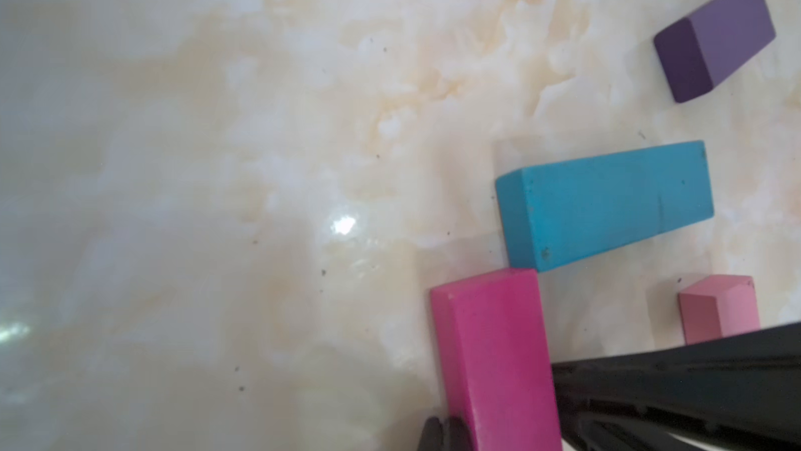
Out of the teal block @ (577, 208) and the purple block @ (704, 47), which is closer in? the teal block
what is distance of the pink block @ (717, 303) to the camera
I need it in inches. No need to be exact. Roughly 5 inches from the viewpoint.
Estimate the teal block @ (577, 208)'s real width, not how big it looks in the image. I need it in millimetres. I'd put it at 28 millimetres.
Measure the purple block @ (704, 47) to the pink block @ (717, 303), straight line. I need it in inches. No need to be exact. About 4 inches.
